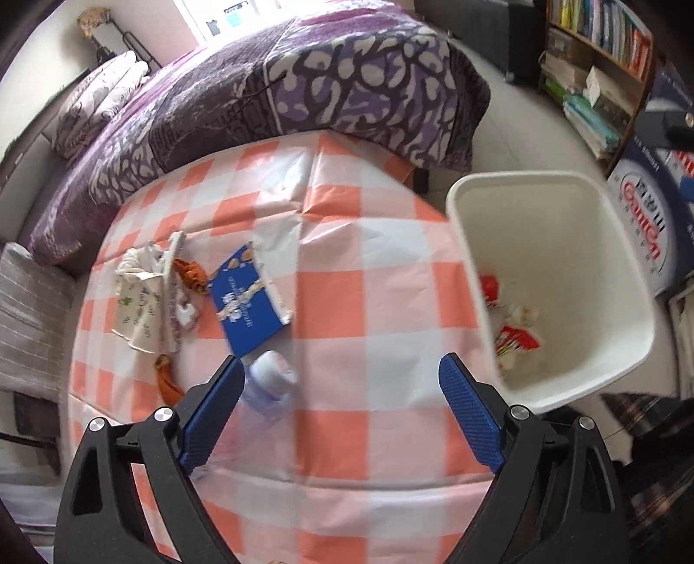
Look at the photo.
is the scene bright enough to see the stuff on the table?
yes, it's well lit, with bright light coming from the top of the picture.

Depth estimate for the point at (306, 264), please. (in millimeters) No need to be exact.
roughly 226 millimeters

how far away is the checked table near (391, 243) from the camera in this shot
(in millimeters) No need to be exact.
roughly 223 millimeters

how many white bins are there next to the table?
there's just one white bin.

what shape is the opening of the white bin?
it's roughly a rectangle with rounded corners.

